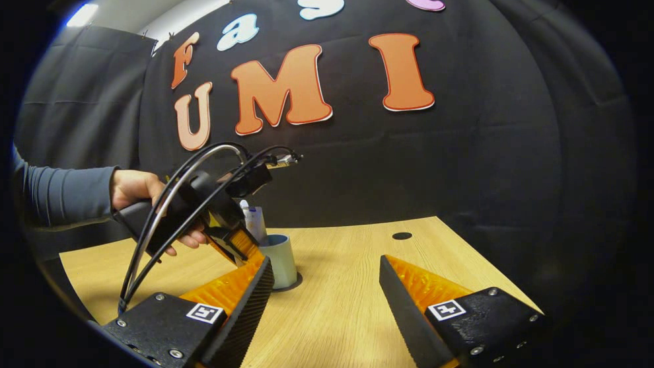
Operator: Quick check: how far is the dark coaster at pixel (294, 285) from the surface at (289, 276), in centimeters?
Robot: About 2.1cm apart.
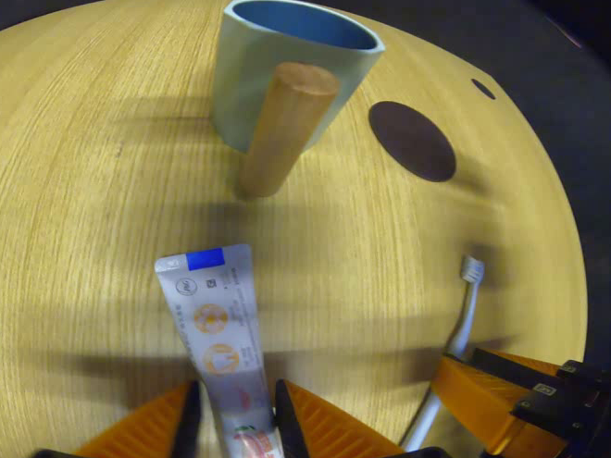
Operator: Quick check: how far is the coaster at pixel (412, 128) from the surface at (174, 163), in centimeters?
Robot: About 21.7cm apart.
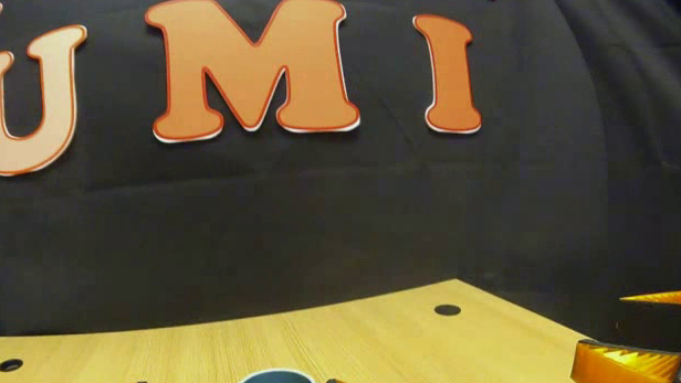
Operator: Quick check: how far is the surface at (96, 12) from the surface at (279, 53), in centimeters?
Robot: About 42.6cm apart.
